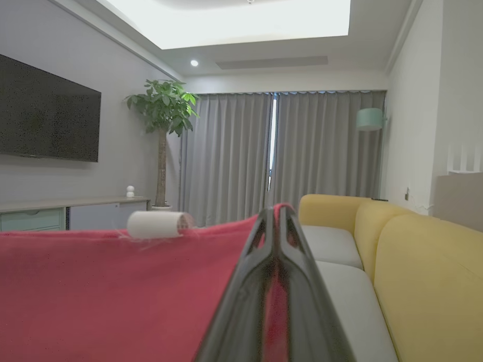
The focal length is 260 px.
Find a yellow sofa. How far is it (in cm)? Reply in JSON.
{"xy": [461, 278], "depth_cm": 50.4}
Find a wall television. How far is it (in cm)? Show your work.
Pixel: (13, 111)
Edge pixels: (13, 155), (22, 62)
Apparent size = sqrt((22 - 13)**2 + (155 - 62)**2) = 93 px
Actual size ~ 71.1 cm
Depth = focal length * actual size / apparent size = 260 * 71.1 / 93 = 198.8 cm
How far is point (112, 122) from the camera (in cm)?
277.3
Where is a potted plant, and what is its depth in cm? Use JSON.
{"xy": [164, 106], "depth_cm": 305.3}
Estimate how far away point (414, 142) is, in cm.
190.1
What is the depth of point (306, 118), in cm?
353.8
